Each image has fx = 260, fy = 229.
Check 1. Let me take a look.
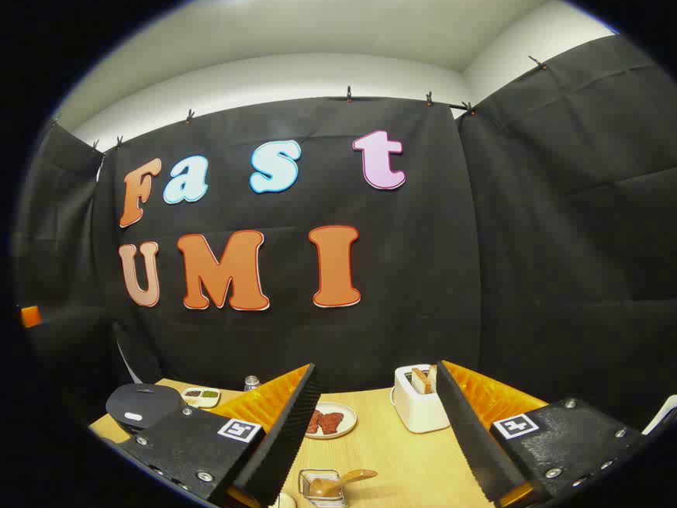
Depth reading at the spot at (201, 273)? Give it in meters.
0.830 m
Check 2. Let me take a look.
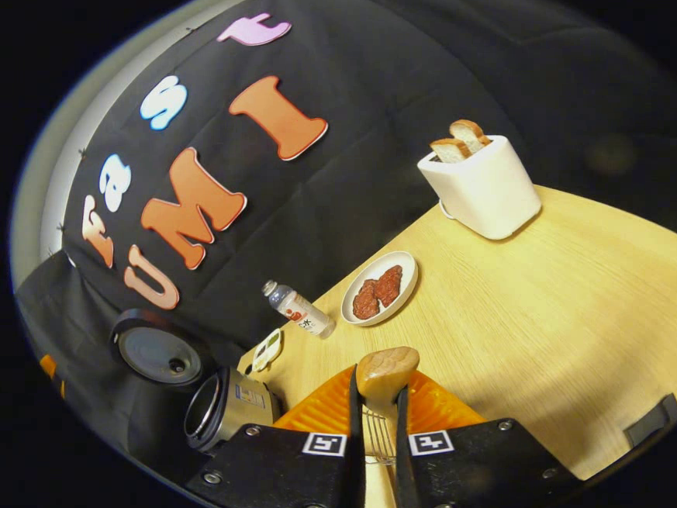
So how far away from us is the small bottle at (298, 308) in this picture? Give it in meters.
0.527 m
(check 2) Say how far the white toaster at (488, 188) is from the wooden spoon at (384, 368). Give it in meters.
0.315 m
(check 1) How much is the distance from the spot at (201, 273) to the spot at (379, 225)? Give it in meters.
0.690 m
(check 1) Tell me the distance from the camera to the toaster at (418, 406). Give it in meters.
0.458 m
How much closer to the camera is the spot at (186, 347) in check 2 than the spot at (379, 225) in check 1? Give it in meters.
0.448 m
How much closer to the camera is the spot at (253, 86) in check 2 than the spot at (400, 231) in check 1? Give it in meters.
0.334 m
